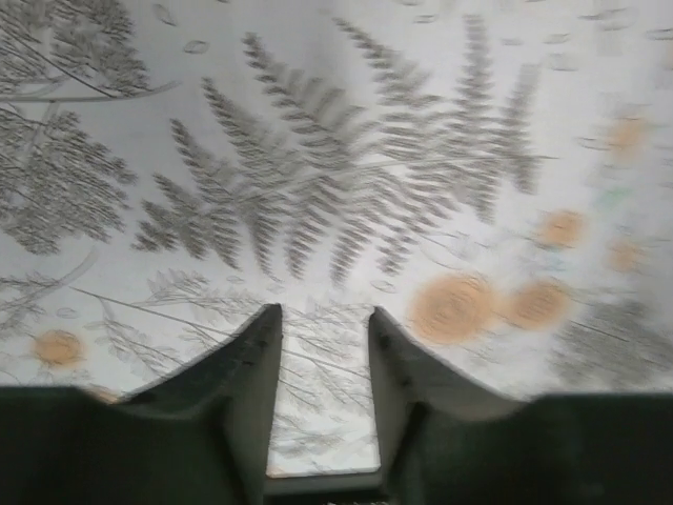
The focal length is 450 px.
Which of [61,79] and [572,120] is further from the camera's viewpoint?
[572,120]

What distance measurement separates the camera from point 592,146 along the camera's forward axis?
0.572ft

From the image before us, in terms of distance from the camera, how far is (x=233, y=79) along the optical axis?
0.148 metres

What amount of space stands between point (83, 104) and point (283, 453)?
0.194 m

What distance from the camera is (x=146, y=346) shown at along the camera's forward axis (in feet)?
0.648

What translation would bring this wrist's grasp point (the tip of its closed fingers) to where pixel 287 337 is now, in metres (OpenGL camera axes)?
(-0.018, -0.018, -0.055)

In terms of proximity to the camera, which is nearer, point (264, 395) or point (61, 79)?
point (264, 395)

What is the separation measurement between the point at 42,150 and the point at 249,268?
8.3 cm

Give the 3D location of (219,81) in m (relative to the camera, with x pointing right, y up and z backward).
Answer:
(-0.038, 0.056, -0.147)

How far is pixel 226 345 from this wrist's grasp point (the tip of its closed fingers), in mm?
49

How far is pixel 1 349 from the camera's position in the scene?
189 millimetres

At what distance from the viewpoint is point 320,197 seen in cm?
17.2

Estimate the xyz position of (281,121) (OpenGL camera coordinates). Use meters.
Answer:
(-0.019, 0.045, -0.156)

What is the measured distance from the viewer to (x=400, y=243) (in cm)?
18.6

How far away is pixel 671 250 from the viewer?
0.670 feet

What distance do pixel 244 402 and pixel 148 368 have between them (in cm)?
13.7

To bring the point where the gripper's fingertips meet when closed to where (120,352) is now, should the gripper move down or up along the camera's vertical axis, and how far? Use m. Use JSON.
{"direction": "down", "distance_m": 0.024}

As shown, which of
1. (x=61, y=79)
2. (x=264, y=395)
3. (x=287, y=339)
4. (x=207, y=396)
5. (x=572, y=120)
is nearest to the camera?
(x=207, y=396)

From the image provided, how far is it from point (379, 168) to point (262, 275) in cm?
6.4

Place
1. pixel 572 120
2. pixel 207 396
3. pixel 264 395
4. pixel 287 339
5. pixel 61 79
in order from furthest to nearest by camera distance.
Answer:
pixel 287 339
pixel 572 120
pixel 61 79
pixel 264 395
pixel 207 396

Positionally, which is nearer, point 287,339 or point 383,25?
point 383,25

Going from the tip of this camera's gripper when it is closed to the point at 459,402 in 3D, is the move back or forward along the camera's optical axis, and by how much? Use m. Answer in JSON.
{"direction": "back", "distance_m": 0.078}

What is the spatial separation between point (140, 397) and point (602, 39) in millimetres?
176

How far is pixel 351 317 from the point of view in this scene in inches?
7.95

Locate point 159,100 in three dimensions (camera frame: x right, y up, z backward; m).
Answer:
(-0.059, 0.050, -0.148)

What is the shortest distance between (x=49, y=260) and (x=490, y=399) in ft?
0.555

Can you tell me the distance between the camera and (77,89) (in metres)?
0.144
